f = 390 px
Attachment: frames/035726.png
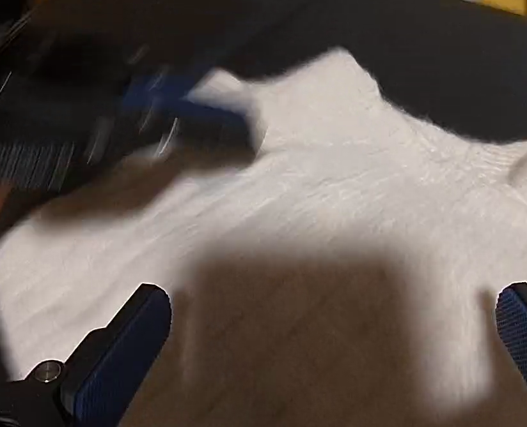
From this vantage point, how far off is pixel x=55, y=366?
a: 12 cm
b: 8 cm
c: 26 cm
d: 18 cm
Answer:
b
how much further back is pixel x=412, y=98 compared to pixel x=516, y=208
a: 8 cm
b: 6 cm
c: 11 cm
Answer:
a
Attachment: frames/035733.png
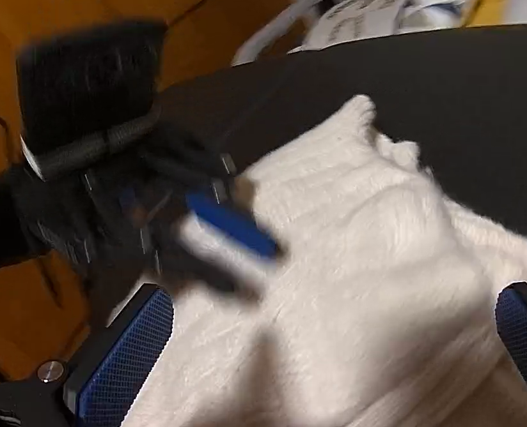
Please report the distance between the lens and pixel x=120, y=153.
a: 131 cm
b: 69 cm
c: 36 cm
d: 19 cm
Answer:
d
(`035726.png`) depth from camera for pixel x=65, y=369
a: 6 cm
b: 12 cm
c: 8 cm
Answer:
c
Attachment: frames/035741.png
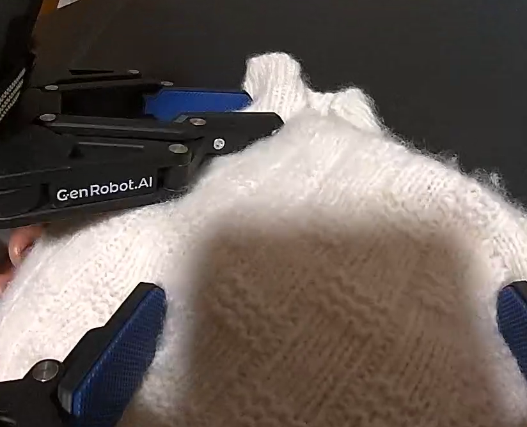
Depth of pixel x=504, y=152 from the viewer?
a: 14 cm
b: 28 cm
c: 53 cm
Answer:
a
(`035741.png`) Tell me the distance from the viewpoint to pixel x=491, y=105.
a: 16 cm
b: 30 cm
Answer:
a
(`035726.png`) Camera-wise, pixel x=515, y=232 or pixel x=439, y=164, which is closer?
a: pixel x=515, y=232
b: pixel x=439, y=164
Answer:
a
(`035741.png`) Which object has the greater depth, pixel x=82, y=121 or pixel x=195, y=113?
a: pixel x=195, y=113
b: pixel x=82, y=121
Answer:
a
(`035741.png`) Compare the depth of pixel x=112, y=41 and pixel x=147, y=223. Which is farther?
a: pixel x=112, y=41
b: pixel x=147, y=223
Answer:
a
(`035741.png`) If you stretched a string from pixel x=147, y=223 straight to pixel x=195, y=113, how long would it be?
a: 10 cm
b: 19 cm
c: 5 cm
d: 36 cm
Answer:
c
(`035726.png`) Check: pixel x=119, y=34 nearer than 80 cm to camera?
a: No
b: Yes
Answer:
b
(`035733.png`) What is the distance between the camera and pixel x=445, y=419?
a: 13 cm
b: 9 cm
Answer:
a
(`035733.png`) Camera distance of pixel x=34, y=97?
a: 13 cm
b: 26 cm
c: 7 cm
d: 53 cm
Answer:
a
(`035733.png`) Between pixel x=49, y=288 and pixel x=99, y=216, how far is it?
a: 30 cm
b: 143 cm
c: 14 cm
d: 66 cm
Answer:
b
